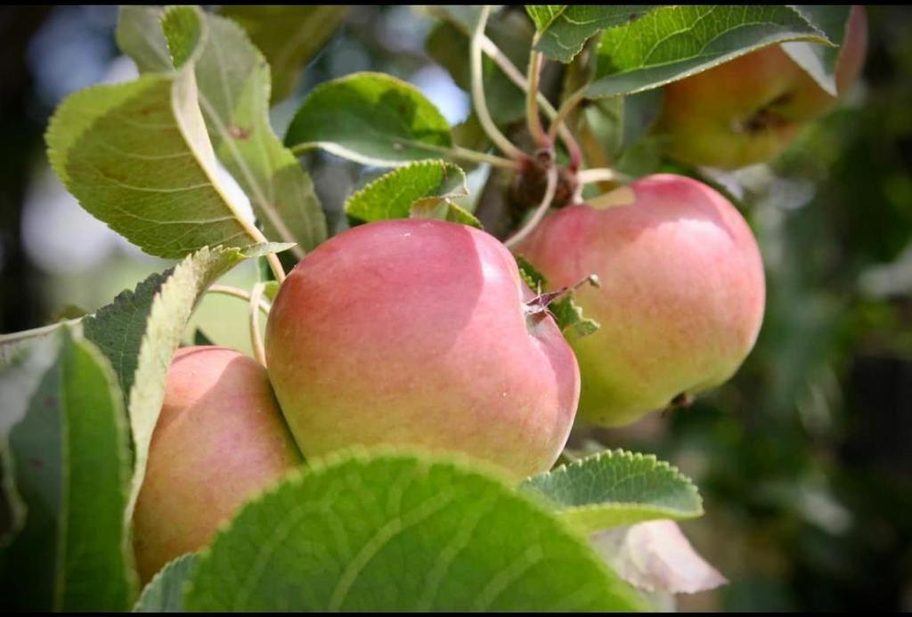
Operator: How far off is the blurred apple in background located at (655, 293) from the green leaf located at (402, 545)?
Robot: Around 14.1 centimeters.
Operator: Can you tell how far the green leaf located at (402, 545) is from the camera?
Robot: Around 23.5 centimeters.
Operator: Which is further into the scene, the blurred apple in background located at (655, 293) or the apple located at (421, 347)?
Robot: The blurred apple in background.
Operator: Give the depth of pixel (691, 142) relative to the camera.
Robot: Around 44.1 centimeters.
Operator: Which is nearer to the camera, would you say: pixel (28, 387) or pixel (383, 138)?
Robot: Pixel (28, 387).
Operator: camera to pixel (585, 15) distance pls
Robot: Around 36.0 centimeters.
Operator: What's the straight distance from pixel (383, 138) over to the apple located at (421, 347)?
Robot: Around 12.0 centimeters.
